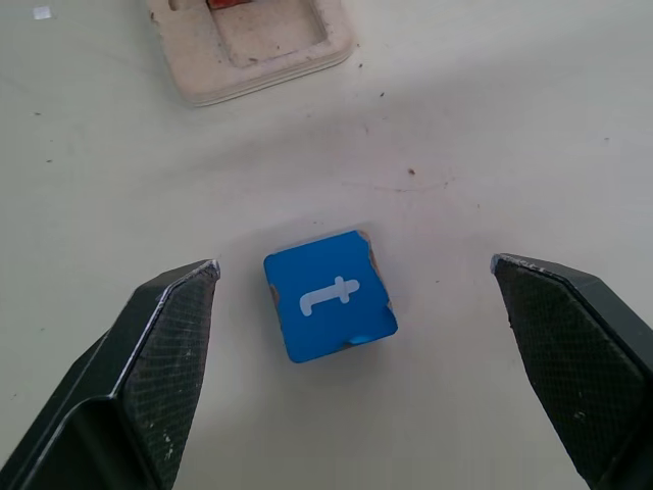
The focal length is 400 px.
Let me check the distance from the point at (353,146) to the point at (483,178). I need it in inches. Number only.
1.7
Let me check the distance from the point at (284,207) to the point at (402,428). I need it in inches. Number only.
2.8
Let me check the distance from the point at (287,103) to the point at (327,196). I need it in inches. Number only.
1.3
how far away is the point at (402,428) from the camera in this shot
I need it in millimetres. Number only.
105
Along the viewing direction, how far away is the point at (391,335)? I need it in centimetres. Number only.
11.2
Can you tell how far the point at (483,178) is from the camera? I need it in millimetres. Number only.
127
